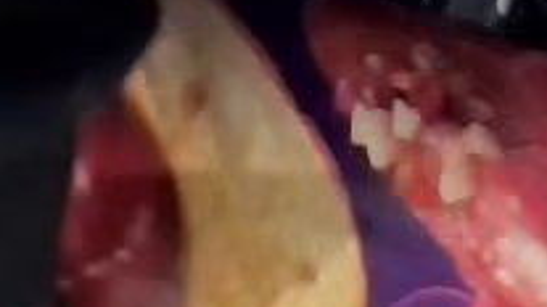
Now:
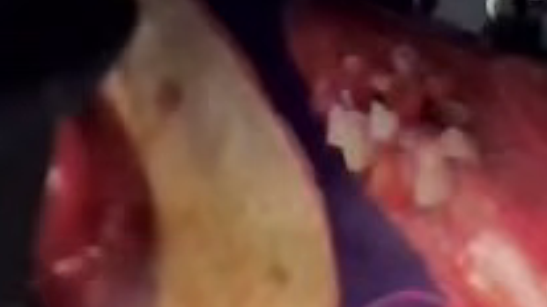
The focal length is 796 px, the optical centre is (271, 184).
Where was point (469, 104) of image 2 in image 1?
[489, 100]
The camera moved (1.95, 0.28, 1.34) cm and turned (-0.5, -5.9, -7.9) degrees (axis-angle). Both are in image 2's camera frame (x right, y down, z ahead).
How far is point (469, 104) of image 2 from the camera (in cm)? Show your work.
Same point in image 1: (489, 100)
Lens distortion: small
With the camera's turn undone = (489, 100) rotated by (0.5, 5.9, 7.9) degrees = (590, 128)
Disparity in x = 590 − 469 = 121 px
Pixels from centre = 590 − 271 = 319 px
Depth = (focal length × move right − pixels from centre × move ahead) ÷ disparity = (796 × 1.95 − 319 × 1.34) ÷ 121 = (1552.2 − 427.46) ÷ 121 = 1124.74 ÷ 121 = 9.3 cm
